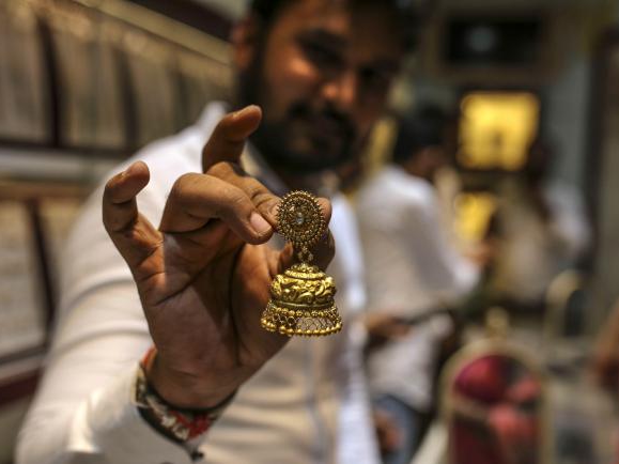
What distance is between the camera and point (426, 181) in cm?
258

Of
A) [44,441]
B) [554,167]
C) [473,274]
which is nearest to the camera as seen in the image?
[44,441]

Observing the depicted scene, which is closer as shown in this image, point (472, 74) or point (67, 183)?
point (67, 183)

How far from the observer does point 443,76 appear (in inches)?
179

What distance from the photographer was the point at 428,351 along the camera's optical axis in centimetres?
215

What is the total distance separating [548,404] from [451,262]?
30.7 inches

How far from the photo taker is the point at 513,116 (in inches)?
179

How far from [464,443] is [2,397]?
0.99 m

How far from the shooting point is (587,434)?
2696 mm

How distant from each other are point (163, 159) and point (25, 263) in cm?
71

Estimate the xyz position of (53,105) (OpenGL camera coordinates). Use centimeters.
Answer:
(-45, 22, -112)

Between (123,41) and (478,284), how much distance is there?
200cm

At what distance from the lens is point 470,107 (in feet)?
15.1

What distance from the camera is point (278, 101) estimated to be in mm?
567

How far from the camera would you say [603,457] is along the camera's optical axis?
8.12ft

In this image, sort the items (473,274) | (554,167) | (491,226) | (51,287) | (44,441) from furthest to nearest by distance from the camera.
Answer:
(554,167) > (491,226) > (473,274) > (51,287) > (44,441)

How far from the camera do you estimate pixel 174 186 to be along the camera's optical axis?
0.37 meters

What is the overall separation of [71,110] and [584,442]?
2413mm

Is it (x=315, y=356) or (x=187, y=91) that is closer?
(x=315, y=356)

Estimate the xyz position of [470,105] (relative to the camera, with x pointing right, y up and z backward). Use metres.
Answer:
(1.17, 0.92, -4.60)

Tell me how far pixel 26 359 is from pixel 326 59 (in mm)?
811

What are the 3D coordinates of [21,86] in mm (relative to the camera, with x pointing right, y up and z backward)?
(-482, 245, -1061)

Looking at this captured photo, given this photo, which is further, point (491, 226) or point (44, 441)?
point (491, 226)
